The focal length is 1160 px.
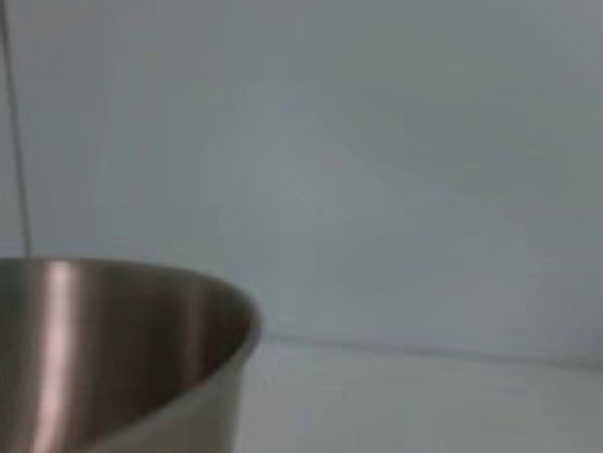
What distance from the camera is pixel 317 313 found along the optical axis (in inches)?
22.76

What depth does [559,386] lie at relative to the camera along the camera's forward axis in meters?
0.503

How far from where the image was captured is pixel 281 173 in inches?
22.41

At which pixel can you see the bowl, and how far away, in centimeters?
[2,427], 37.5 centimeters

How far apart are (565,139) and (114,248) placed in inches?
10.18

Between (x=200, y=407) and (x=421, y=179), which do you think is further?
(x=421, y=179)

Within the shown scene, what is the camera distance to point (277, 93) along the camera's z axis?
559 mm

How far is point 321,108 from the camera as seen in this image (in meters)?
0.549

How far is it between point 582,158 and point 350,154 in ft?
0.371

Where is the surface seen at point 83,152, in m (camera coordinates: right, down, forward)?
(-0.114, -0.039, 0.626)

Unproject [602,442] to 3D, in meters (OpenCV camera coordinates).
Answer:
(0.116, 0.084, 0.446)

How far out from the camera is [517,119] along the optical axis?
0.502 meters

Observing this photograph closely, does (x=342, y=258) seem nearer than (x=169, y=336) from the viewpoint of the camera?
No

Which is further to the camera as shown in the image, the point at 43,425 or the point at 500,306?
the point at 500,306

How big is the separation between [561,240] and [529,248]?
0.016m

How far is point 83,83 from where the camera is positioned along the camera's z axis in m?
0.616

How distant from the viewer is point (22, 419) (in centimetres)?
37.4

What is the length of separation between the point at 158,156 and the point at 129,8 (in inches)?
2.97
